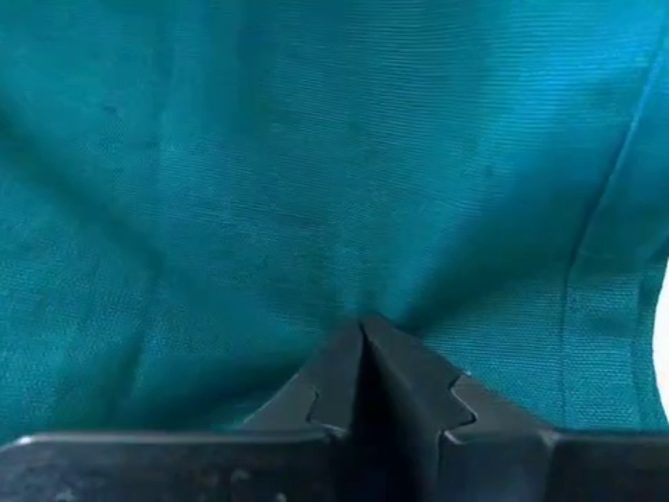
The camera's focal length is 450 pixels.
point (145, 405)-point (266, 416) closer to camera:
Point (266, 416)
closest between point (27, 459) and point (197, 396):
Point (27, 459)
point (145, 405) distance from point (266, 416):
2.6 in
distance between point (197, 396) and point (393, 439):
2.3 in
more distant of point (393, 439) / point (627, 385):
Point (627, 385)
